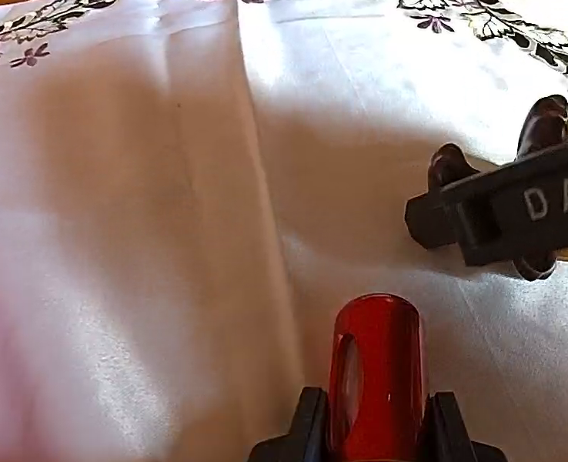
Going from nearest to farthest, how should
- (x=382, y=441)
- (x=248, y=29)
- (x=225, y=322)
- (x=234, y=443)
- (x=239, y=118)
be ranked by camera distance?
(x=382, y=441) → (x=234, y=443) → (x=225, y=322) → (x=239, y=118) → (x=248, y=29)

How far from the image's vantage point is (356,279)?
0.492ft

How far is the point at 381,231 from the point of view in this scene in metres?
0.164

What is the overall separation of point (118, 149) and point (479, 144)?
15.9 centimetres

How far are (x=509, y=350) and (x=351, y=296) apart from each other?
0.053 m

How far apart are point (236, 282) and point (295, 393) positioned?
41 mm

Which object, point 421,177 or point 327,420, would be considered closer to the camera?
point 327,420

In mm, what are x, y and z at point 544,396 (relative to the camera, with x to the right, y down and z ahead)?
(77, 50, 120)

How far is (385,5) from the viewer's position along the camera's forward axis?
30.2 centimetres

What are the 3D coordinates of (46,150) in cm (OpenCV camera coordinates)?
(-10.8, -3.8, 19.2)

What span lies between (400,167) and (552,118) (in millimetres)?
67

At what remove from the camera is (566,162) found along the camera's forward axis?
73mm

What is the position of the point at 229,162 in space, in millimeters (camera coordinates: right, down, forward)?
(-22, -27, 185)

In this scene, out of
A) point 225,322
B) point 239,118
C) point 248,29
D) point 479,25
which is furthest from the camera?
point 479,25

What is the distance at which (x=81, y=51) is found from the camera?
9.93 inches

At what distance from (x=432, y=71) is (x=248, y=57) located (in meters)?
0.101

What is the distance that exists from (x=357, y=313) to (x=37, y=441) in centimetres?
9.6

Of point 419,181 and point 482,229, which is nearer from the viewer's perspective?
point 482,229

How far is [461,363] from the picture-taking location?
0.130m

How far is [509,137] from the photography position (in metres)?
0.207

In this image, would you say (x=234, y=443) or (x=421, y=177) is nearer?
(x=234, y=443)

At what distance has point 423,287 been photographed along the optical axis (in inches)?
5.83

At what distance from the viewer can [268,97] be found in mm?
217
